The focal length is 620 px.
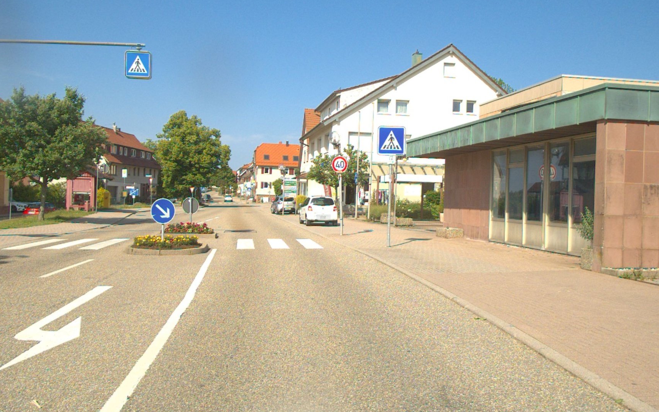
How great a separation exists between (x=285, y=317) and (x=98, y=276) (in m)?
5.22

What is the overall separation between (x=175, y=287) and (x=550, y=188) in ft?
35.0

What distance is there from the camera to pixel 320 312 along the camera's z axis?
820 centimetres

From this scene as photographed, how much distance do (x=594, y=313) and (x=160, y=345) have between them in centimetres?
546

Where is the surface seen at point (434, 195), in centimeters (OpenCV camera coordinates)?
(764, -70, 4502)

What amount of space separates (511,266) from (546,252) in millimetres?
3765

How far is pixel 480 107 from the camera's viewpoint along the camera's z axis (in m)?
42.5

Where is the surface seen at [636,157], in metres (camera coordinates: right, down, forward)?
(6.03, -0.91, 12.22)

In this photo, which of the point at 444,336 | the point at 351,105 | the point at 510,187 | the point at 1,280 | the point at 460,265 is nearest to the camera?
the point at 444,336

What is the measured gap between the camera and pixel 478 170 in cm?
2104

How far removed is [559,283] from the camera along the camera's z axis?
35.2 ft

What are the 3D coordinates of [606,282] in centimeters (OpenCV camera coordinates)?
(477, 126, 1075)

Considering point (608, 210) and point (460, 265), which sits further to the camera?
point (460, 265)

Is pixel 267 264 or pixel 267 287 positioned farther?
pixel 267 264

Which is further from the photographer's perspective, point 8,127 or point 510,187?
point 8,127

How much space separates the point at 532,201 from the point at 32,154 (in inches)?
870

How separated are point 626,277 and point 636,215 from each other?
1457 mm

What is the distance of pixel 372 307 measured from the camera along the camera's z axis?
340 inches

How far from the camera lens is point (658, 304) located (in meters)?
8.73

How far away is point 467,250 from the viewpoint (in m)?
16.9

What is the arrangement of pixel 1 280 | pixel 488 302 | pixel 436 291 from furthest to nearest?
pixel 1 280, pixel 436 291, pixel 488 302

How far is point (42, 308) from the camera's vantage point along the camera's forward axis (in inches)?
320

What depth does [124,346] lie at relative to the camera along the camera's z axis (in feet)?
20.3
